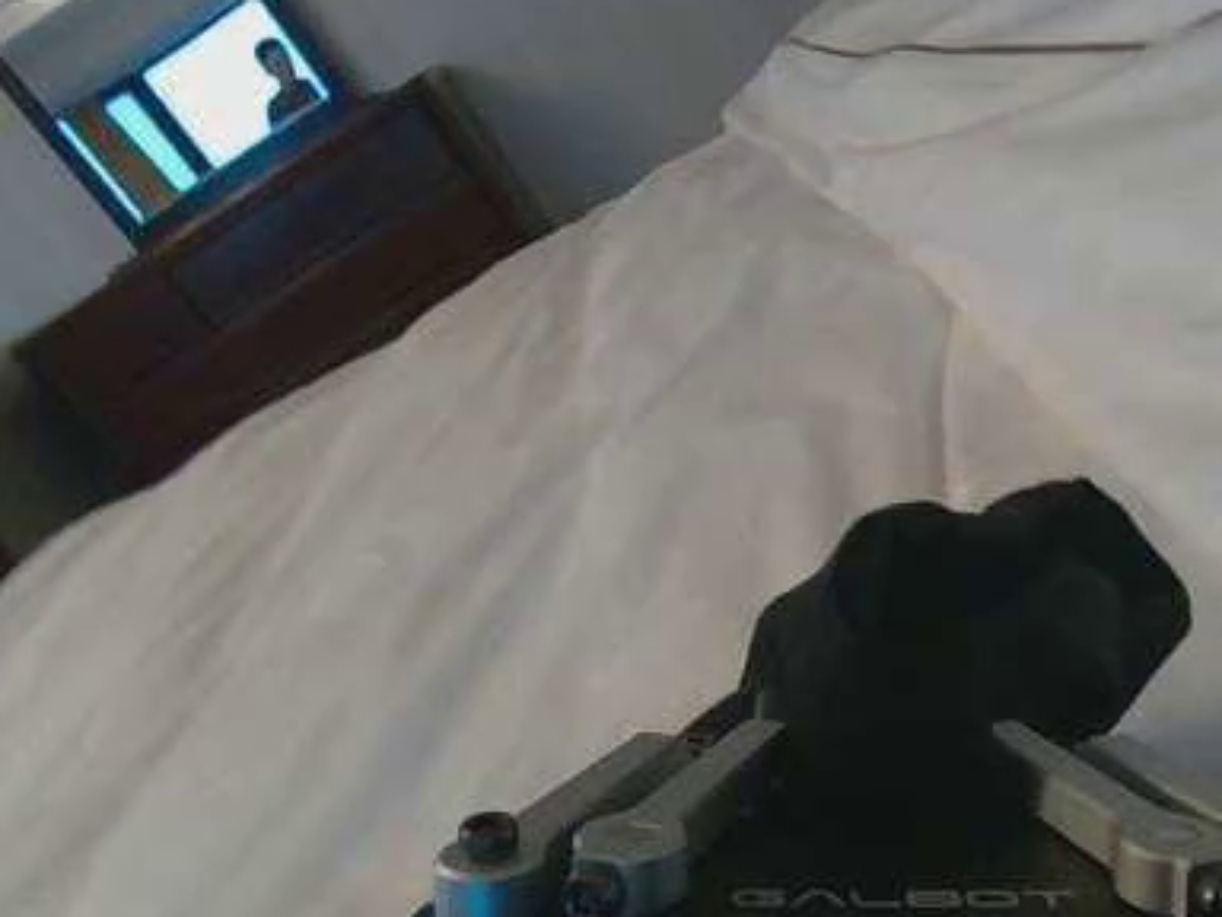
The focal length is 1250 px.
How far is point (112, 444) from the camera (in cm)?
295.6
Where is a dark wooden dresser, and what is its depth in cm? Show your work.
Position in the image: (323, 253)
Opposite edges: (67, 402), (492, 147)
Size in pixels = √((492 − 67)² + (402 − 147)²) = 496 px
Actual size ≈ 116.5 cm
Depth = focal length × actual size / size in pixels = 1250 × 116.5 / 496 = 293.6 cm
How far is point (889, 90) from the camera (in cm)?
78.2
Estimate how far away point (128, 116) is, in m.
3.171
